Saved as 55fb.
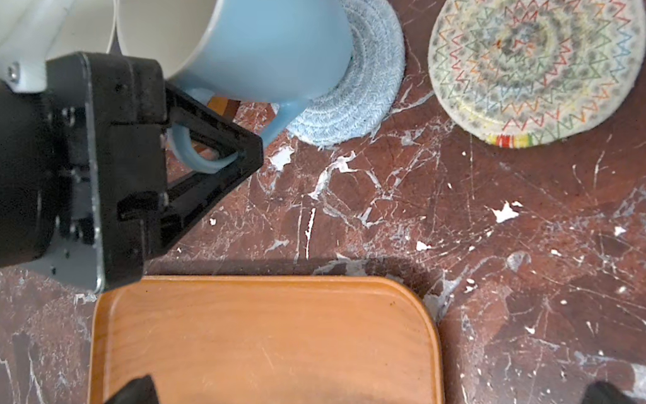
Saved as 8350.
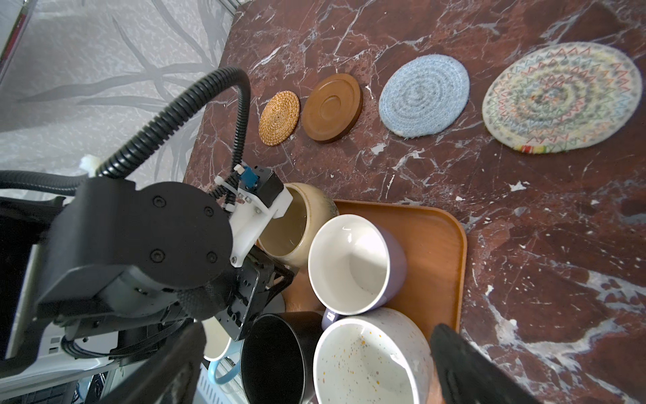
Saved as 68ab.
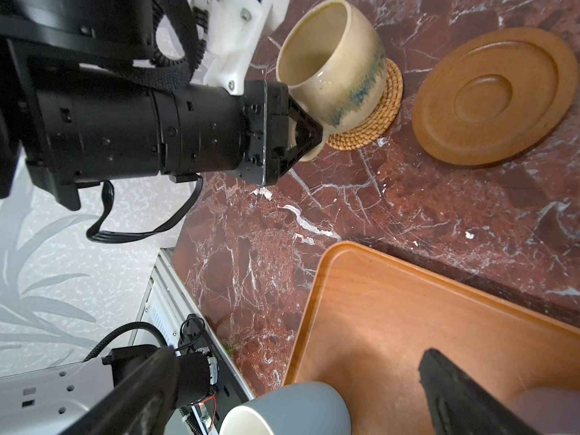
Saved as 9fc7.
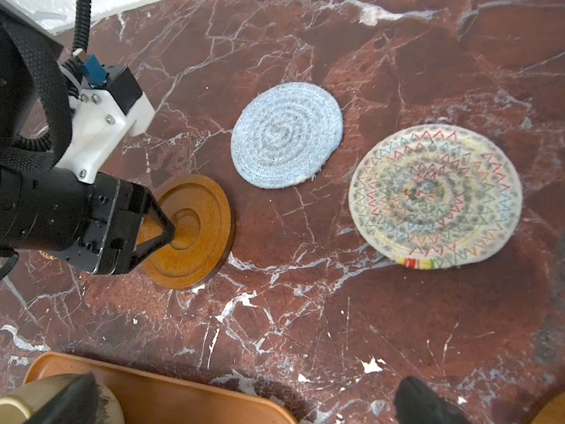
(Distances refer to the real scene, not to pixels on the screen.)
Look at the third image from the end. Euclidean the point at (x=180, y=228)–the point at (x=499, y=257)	275 mm
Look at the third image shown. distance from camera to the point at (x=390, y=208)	250 mm
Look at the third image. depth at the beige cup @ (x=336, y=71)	206 mm
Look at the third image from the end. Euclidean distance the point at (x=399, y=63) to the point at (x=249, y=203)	284 mm
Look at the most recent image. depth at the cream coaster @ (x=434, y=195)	235 mm
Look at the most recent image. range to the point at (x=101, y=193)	201 mm
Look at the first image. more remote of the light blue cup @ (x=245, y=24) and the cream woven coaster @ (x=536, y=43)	the cream woven coaster
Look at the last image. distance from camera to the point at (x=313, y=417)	217 mm
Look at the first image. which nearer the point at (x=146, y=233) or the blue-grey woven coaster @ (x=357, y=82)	the point at (x=146, y=233)
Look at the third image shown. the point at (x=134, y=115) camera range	134 mm
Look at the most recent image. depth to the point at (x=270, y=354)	239 mm
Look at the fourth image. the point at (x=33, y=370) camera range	287 mm
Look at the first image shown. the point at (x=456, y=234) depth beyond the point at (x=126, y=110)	102 mm
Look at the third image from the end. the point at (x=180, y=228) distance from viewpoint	121 mm
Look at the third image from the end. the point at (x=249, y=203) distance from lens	229 mm
